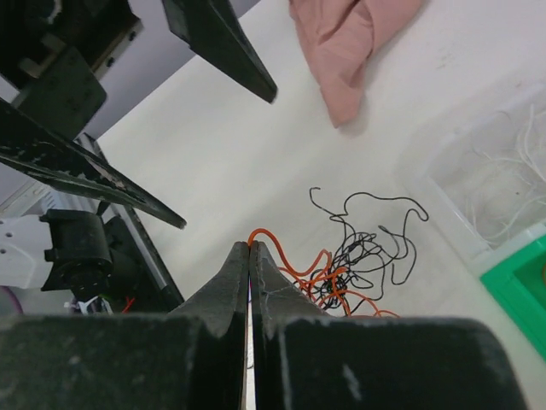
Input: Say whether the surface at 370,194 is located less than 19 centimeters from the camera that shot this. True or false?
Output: false
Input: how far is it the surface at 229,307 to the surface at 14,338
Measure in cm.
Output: 5.2
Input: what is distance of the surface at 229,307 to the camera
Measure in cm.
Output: 8.0
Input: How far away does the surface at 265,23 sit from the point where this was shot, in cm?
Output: 61.6
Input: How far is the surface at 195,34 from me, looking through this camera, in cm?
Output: 19.6
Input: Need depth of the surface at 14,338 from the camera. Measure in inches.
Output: 1.2
